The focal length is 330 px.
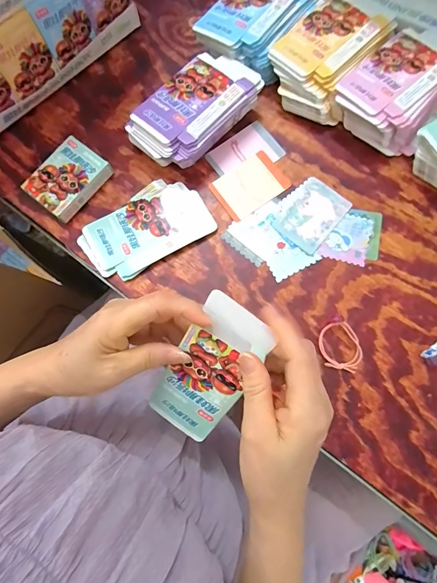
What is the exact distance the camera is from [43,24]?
0.41 metres

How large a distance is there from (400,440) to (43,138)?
58.2cm

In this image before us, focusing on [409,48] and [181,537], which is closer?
[181,537]

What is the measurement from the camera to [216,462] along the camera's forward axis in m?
0.40

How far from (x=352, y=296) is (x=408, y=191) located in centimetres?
15.7

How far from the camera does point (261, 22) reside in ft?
1.39

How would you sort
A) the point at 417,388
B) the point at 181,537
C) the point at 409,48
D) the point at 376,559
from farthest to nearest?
the point at 376,559
the point at 409,48
the point at 417,388
the point at 181,537

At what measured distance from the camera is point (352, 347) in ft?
1.25

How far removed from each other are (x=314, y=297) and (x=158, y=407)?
21.7cm

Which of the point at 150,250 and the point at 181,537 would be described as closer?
the point at 181,537

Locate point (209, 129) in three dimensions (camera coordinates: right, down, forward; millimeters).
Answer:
(-9, -190, 398)

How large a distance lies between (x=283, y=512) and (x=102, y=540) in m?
0.12

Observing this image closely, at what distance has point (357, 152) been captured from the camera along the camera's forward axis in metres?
0.43

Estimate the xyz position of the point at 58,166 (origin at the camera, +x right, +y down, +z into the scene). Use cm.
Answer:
(-19.8, -15.5, 42.6)

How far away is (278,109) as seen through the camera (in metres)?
0.45

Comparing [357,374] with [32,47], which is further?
[32,47]

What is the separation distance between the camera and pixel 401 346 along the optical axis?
378 mm

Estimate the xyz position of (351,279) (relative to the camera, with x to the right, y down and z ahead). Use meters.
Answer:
(0.162, -0.014, 0.399)

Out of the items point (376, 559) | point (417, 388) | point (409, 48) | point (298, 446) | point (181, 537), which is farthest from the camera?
point (376, 559)

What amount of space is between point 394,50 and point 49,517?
0.57 metres

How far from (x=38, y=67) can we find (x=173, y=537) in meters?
0.53

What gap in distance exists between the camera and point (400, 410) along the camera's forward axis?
36.2cm

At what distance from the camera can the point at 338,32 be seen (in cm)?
42.1
